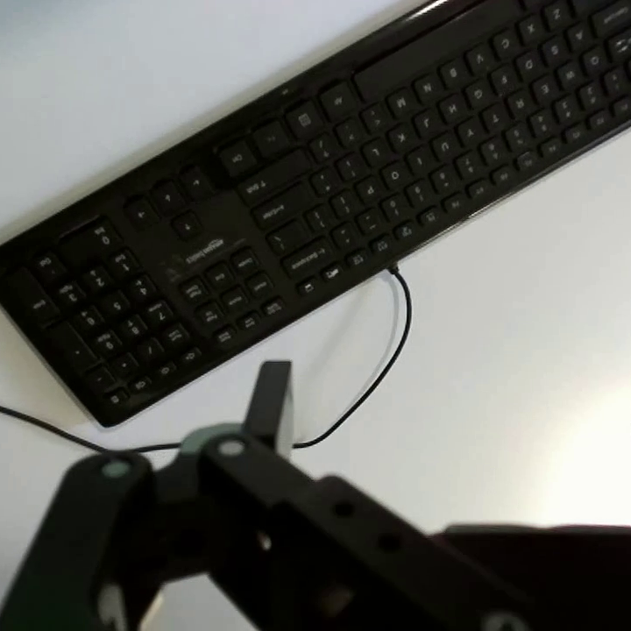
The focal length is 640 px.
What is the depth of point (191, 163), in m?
0.391
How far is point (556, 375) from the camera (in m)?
0.544
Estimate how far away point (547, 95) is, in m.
0.421
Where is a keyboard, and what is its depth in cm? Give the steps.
Position in the image: (209, 248)
Endpoints: (277, 88), (382, 269)
Span in pixels = sqrt((382 - 277)**2 + (269 - 88)**2) = 209 px
Physical span ~ 13.5 cm
Distance from the camera = focal length * physical span / span in pixels = 640 * 13.5 / 209 = 41.3 cm
